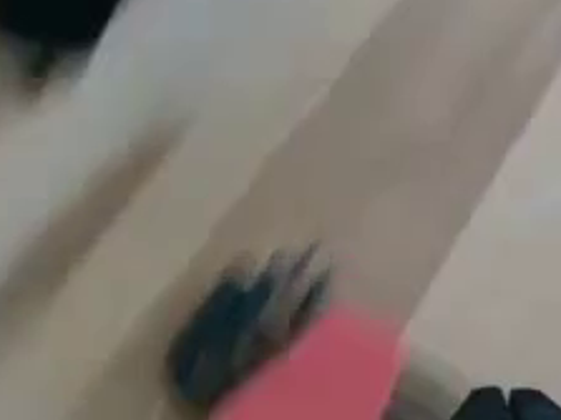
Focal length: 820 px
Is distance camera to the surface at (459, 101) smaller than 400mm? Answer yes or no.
Yes.

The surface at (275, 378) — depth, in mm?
154

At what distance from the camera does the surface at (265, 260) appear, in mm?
169

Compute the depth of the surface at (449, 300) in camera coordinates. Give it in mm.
168

